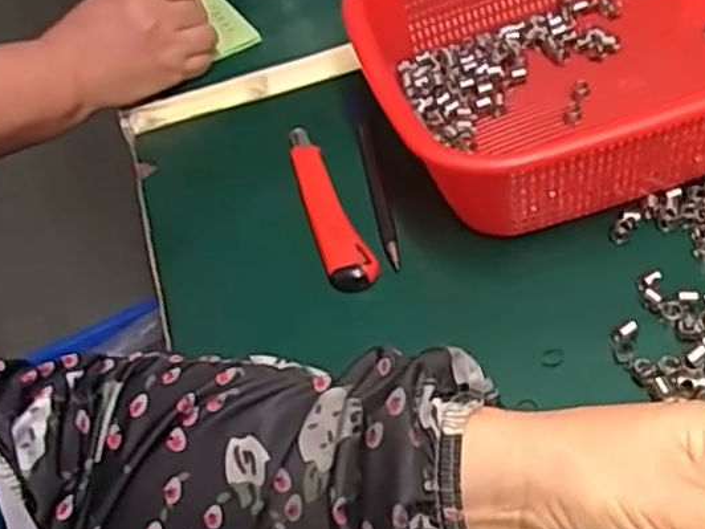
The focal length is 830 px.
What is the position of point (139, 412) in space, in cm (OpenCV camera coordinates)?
(-8.0, 5.6, 32.1)

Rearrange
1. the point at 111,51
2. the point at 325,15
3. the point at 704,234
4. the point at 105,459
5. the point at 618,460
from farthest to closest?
the point at 325,15 > the point at 111,51 > the point at 704,234 > the point at 105,459 > the point at 618,460

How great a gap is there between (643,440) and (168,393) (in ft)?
0.581

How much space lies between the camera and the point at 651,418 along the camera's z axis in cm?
26.0

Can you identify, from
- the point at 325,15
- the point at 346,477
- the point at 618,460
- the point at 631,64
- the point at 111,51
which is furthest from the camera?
the point at 325,15

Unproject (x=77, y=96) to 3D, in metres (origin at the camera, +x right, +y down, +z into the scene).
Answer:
(-0.174, -0.107, 0.553)

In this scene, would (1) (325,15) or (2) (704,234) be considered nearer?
(2) (704,234)

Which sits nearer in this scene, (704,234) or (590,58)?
(704,234)

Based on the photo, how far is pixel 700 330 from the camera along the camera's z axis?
1.193 feet

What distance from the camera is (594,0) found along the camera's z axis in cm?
53.3

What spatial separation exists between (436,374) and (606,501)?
72 millimetres

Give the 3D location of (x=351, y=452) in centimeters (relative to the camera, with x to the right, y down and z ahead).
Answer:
(0.0, 6.4, 28.3)

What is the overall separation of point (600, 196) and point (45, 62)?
1.150ft

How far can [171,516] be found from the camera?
306 millimetres

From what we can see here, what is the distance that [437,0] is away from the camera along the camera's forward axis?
20.62 inches

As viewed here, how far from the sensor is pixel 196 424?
0.309m

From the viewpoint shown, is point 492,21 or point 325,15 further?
point 325,15

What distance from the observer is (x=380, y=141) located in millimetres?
496

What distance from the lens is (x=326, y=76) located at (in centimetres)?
56.6

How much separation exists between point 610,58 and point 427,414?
1.002 ft

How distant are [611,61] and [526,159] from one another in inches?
6.65

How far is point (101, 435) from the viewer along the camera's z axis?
319mm

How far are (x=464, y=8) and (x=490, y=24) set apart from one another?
0.069 feet
